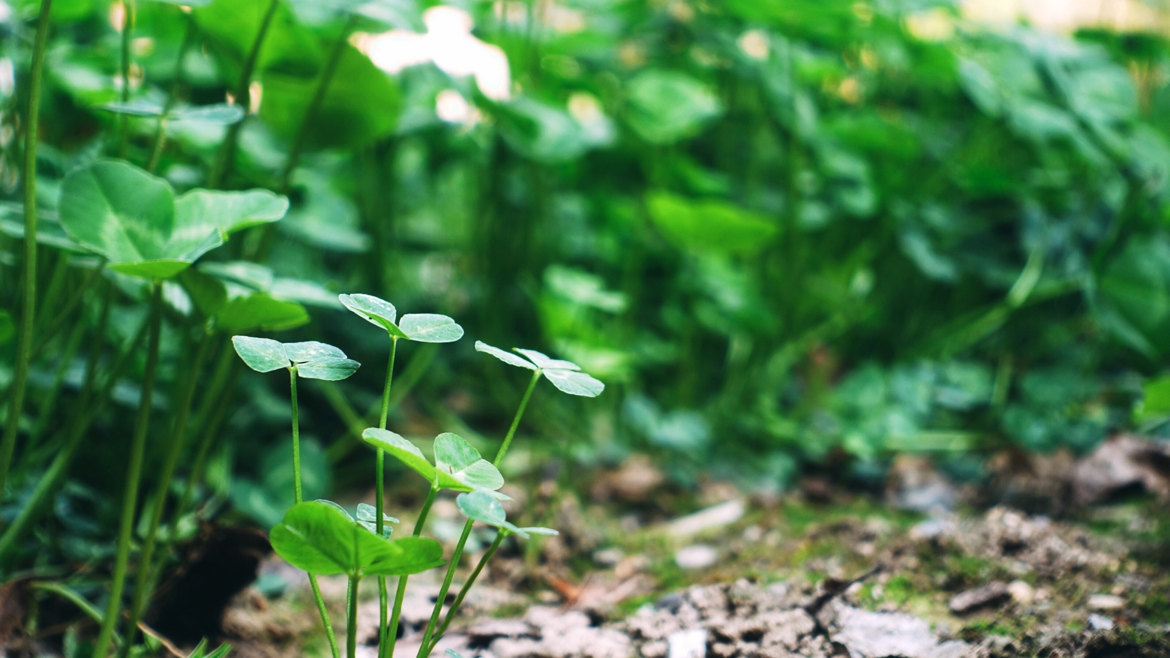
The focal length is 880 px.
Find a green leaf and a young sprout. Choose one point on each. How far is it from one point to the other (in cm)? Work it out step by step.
Green leaf: pixel (347, 544), depth ≈ 12.6 cm
Young sprout: pixel (441, 477), depth ≈ 12.4 cm
Difference across the image ≈ 1.7 cm
Depth difference = 12.6 - 12.4 = 0.2 cm
Total distance = √(difference across the image² + depth difference²) = √(1.7² + 0.2²) = 1.7 cm
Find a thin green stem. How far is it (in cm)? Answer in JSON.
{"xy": [381, 479], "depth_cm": 12.7}
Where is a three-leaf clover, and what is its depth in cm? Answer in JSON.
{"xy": [153, 217], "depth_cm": 16.3}
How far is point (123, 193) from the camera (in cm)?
16.1
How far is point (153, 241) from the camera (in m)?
0.16
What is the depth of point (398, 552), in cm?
12.6
